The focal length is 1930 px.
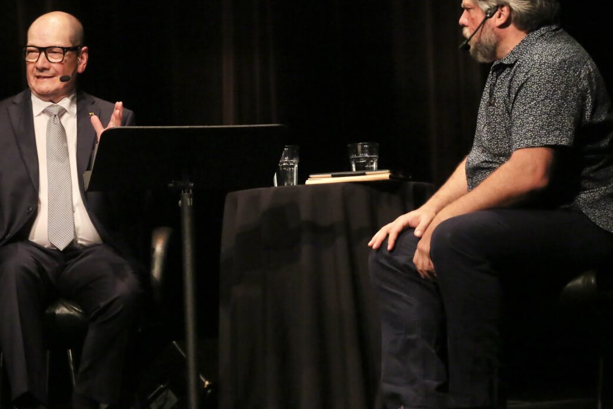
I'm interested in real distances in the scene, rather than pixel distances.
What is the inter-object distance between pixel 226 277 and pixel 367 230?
0.53 meters

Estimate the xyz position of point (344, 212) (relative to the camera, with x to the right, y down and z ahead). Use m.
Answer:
(0.12, 0.02, 6.03)

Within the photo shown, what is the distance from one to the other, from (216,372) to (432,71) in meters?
1.61

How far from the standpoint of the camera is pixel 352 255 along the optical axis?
19.8 feet

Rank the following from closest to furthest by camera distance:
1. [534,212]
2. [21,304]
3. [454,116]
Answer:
1. [534,212]
2. [21,304]
3. [454,116]

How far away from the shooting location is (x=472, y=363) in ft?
15.7

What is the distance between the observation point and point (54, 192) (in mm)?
6602

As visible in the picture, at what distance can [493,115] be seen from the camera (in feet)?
17.4

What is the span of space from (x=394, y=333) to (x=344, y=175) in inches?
37.0

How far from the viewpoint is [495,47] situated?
546cm

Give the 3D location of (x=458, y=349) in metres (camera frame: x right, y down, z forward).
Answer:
(0.38, 0.36, 4.80)

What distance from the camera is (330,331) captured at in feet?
19.6

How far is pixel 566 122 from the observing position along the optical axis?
15.9ft

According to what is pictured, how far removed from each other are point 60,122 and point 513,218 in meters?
2.48

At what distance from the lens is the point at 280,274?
610 centimetres

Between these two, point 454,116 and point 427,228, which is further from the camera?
point 454,116

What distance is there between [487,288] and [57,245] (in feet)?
7.05

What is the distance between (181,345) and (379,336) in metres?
1.90

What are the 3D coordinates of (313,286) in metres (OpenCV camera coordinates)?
(0.02, 0.25, 6.00)

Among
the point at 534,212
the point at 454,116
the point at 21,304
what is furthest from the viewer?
the point at 454,116

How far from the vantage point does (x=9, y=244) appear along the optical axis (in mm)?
6359

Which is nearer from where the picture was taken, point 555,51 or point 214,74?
point 555,51

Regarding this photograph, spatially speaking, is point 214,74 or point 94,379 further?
point 214,74
